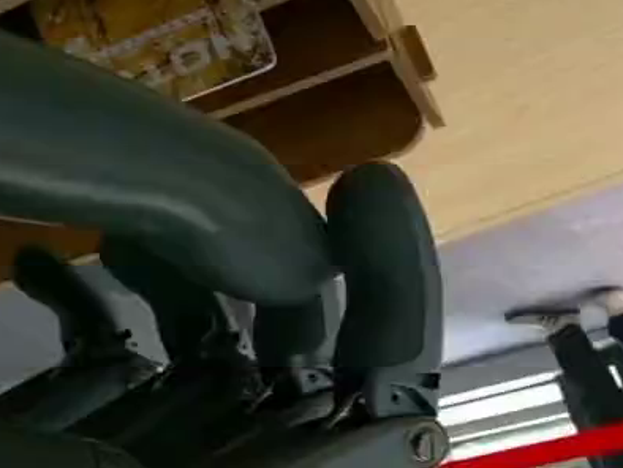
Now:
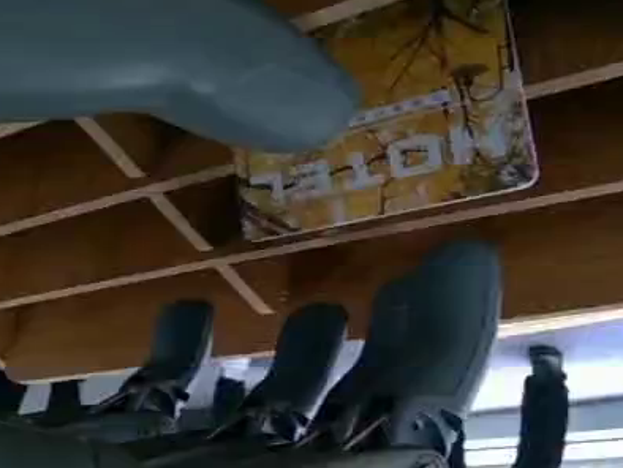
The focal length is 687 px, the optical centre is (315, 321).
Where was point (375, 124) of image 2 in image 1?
[158, 38]
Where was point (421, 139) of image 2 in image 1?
[192, 45]
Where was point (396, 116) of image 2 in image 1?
[171, 31]
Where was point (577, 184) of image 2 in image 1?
[310, 71]
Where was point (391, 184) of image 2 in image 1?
[178, 79]
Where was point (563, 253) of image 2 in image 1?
[320, 137]
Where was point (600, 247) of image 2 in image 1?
[344, 129]
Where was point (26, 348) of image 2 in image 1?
out of view
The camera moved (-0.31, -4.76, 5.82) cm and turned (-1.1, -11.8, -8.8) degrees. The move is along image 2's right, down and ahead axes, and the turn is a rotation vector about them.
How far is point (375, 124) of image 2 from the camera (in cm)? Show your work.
In image 1: (158, 38)
Lens distortion: small
With the camera's turn undone = (158, 38) rotated by (1.1, 11.8, 8.8) degrees = (346, 18)
Disparity in y = 18 - 124 = -106 px
Pixels from centre = 18 - 321 = -303 px
Depth = (focal length × move down - pixels from centre × move ahead) / disparity = (687 × (-4.76) - (-303) × 5.82) / (-106) = (-3270.12 - (-1763.46)) / (-106) = -1506.66 / (-106) = 14.2 cm
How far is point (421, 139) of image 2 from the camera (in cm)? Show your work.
In image 1: (192, 45)
Lens distortion: small
With the camera's turn undone = (192, 45) rotated by (1.1, 11.8, 8.8) degrees = (378, 27)
Disparity in y = 27 - 139 = -112 px
Pixels from centre = 27 - 321 = -294 px
Depth = (focal length × move down - pixels from centre × move ahead) / disparity = (687 × (-4.76) - (-294) × 5.82) / (-112) = (-3270.12 - (-1711.08)) / (-112) = -1559.04 / (-112) = 13.9 cm
